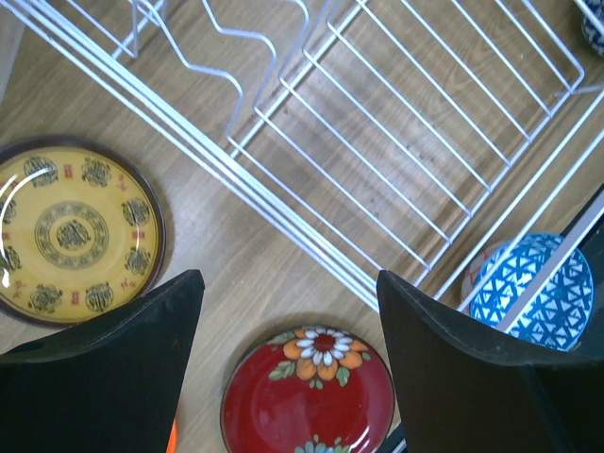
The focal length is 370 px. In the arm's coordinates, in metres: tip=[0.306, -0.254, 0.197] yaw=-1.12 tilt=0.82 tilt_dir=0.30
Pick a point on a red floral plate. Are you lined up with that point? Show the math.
Red floral plate: at (311, 392)
Spot straight below the gripper: (264, 239)
Offset right in the picture: about 0.042 m
Offset up in the picture: about -0.143 m
Picture right, in the arm's axes = (cos(yaw), sin(yaw)) = (cos(-1.12), sin(-1.12)) = (0.436, -0.900)
Picture up, in the arm's axes = (-sin(yaw), cos(yaw)) = (0.900, 0.436)
Move = offset right * picture right + offset up * picture up = 0.042 * (0.436, -0.900) + (-0.143) * (0.900, 0.436) = (-0.110, -0.100) m
New position = tip + move = (0.306, -0.254) + (-0.110, -0.100) = (0.196, -0.354) m
Distance to move = sqrt((-0.110)^2 + (-0.100)^2) = 0.149 m
Lined up (within 0.02 m)? 0.149 >= 0.02, so no
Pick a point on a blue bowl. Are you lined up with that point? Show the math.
Blue bowl: at (552, 323)
Spot straight below the gripper: (264, 239)
Offset right in the picture: about 0.262 m
Offset up in the picture: about -0.079 m
Picture right, in the arm's axes = (cos(yaw), sin(yaw)) = (cos(-1.12), sin(-1.12)) = (0.436, -0.900)
Picture up, in the arm's axes = (-sin(yaw), cos(yaw)) = (0.900, 0.436)
Move = offset right * picture right + offset up * picture up = 0.262 * (0.436, -0.900) + (-0.079) * (0.900, 0.436) = (0.043, -0.270) m
New position = tip + move = (0.306, -0.254) + (0.043, -0.270) = (0.349, -0.524) m
Distance to move = sqrt(0.043^2 + (-0.270)^2) = 0.273 m
Lined up (within 0.02 m)? 0.273 >= 0.02, so no
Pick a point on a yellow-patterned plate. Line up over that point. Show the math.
Yellow-patterned plate: at (82, 226)
Spot straight below the gripper: (264, 239)
Offset right in the picture: about -0.147 m
Offset up in the picture: about 0.013 m
Picture right, in the arm's axes = (cos(yaw), sin(yaw)) = (cos(-1.12), sin(-1.12)) = (0.436, -0.900)
Picture up, in the arm's axes = (-sin(yaw), cos(yaw)) = (0.900, 0.436)
Move = offset right * picture right + offset up * picture up = -0.147 * (0.436, -0.900) + 0.013 * (0.900, 0.436) = (-0.052, 0.138) m
New position = tip + move = (0.306, -0.254) + (-0.052, 0.138) = (0.254, -0.116) m
Distance to move = sqrt((-0.052)^2 + 0.138^2) = 0.147 m
Lined up to begin with (within 0.02 m)? 0.147 >= 0.02, so no
